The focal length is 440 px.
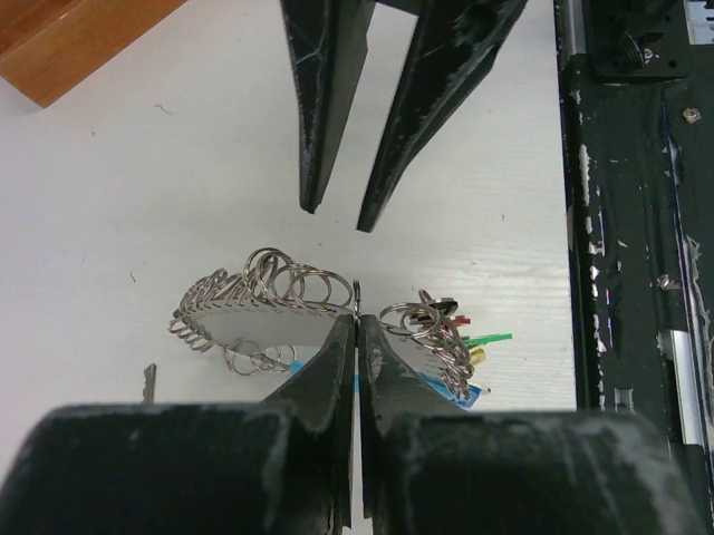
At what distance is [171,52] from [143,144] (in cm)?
8.4

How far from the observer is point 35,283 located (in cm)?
31.3

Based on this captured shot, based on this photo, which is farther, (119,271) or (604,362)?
(119,271)

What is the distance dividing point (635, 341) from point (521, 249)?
9.2cm

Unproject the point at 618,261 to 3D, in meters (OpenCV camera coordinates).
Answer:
(0.172, -0.004, 0.291)

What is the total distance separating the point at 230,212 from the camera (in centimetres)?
31.7

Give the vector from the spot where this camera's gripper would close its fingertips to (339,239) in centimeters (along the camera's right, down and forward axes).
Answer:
(-1.5, -3.9, 15.8)

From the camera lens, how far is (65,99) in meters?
0.348

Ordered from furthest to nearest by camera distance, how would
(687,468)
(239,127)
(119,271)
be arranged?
1. (239,127)
2. (119,271)
3. (687,468)

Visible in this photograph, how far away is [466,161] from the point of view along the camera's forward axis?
0.316 m

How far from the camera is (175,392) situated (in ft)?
0.947

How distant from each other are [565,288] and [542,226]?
0.045 m

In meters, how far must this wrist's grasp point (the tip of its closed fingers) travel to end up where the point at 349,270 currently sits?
0.154

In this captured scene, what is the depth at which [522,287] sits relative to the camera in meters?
0.293

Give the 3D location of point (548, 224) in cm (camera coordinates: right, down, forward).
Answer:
(12.8, -2.9, 30.2)

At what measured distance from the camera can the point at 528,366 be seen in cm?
28.0

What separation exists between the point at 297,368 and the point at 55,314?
0.180m

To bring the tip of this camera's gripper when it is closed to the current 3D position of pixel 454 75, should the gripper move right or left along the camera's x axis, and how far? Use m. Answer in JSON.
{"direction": "right", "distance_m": 0.025}

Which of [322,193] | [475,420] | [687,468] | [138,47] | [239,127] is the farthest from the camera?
[138,47]

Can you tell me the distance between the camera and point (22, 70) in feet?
1.035

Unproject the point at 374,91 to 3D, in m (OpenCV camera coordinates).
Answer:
(0.008, -0.134, 0.334)

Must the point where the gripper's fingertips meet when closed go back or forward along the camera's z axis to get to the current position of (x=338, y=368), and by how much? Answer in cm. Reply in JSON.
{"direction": "back", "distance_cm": 5.4}

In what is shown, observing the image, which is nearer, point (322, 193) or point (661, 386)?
point (322, 193)

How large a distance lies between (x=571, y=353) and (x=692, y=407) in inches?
2.99

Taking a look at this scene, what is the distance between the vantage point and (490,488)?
0.097 feet

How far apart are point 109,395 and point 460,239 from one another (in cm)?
26.1
